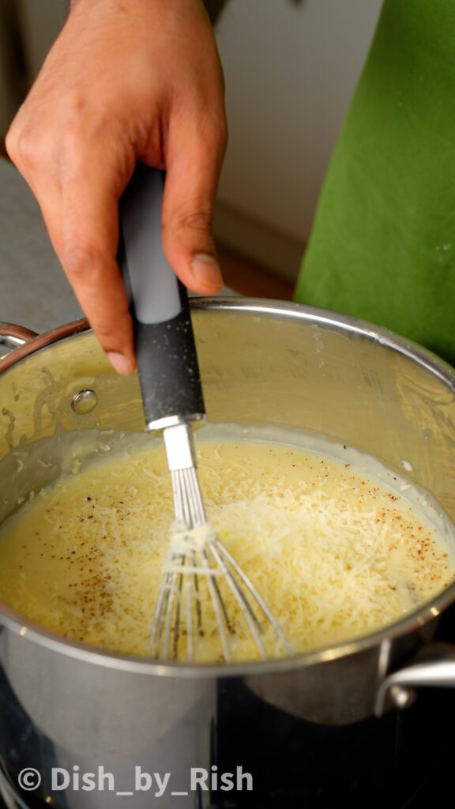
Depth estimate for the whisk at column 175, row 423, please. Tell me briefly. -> About 540 millimeters from the camera.
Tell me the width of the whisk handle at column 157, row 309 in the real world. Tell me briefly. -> I'd put it at 22 millimeters.
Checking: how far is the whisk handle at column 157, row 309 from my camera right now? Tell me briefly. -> Roughly 555 millimeters.
